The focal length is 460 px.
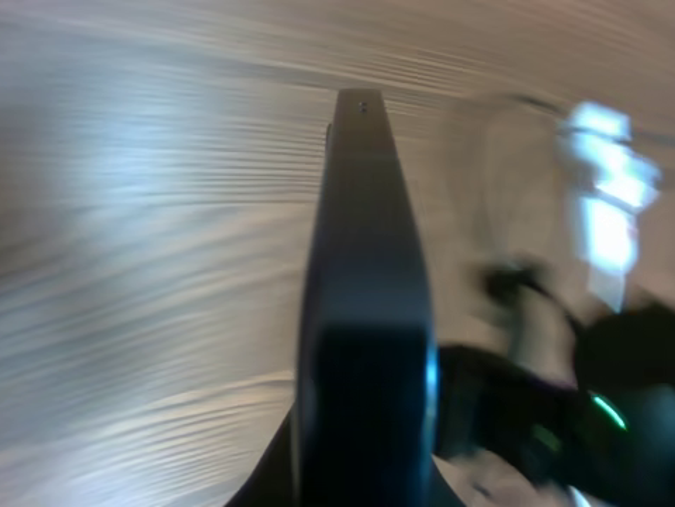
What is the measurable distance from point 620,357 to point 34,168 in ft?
0.95

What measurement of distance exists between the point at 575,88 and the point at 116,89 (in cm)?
48.2

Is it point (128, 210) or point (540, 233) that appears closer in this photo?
point (128, 210)

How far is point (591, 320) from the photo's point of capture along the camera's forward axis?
0.731 ft

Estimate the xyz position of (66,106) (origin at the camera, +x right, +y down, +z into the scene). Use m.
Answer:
(-0.138, -0.075, 0.228)

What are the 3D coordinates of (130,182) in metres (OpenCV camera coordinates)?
(-0.115, -0.039, 0.250)

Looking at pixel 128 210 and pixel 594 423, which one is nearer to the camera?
pixel 594 423

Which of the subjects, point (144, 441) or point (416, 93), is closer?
point (144, 441)

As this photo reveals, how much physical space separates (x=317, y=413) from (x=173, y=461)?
0.28m

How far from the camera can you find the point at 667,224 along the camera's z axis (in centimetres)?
73.9

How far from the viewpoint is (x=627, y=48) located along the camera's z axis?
1.875 ft

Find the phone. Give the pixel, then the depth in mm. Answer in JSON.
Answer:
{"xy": [362, 282], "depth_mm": 55}

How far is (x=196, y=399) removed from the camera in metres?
0.29

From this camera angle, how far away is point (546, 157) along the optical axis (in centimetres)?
49.7

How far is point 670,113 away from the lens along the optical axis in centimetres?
67.7

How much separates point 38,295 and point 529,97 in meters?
0.46

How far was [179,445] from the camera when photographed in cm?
29.1

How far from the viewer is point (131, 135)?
0.25 metres
